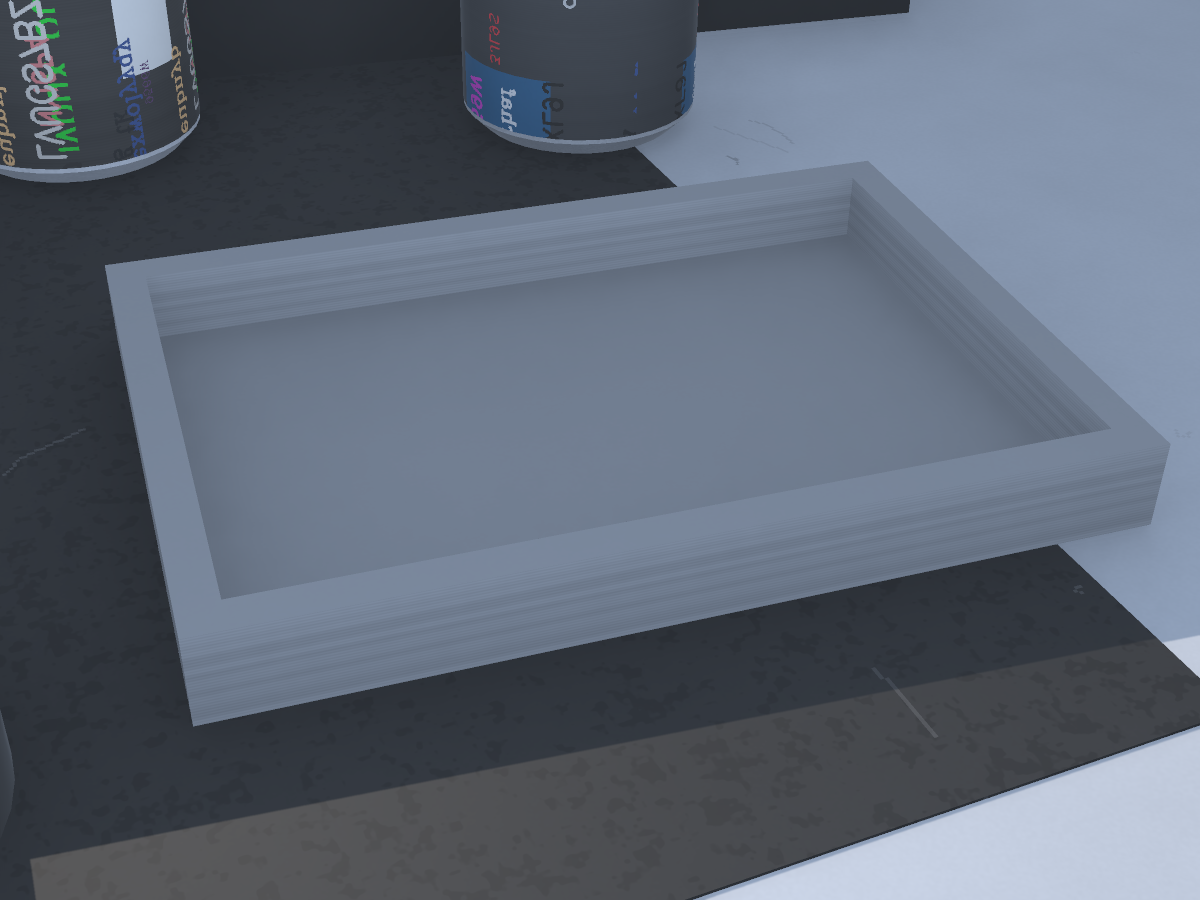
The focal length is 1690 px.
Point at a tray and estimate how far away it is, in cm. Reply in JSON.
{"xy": [589, 425], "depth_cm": 28.1}
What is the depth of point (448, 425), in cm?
28.1
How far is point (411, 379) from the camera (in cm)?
29.2
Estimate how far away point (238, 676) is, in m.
0.224
